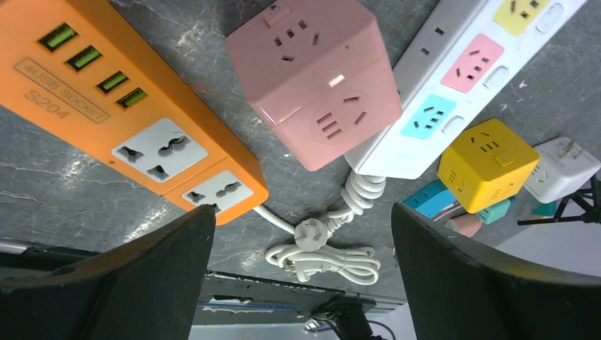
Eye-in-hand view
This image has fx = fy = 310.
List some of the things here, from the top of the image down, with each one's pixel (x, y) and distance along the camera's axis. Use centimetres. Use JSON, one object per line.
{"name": "white power strip", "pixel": [465, 52], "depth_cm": 18.0}
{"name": "pink plastic object", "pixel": [482, 52], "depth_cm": 18.5}
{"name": "orange power strip", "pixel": [76, 70], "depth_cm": 11.4}
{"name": "pink plastic object", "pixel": [318, 73], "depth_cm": 11.8}
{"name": "blue plastic block", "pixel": [434, 110], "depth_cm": 21.1}
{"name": "yellow cube socket", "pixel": [488, 163], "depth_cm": 27.3}
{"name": "white plug adapter", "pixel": [564, 166], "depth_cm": 36.0}
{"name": "blue plastic block", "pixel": [431, 199], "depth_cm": 35.4}
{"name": "blue plastic block", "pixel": [488, 215], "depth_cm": 44.6}
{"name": "white plug adapter", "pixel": [311, 234], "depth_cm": 29.7}
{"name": "coiled white power cord", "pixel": [310, 255], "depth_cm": 32.9}
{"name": "white plug adapter", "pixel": [304, 269], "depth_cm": 33.1}

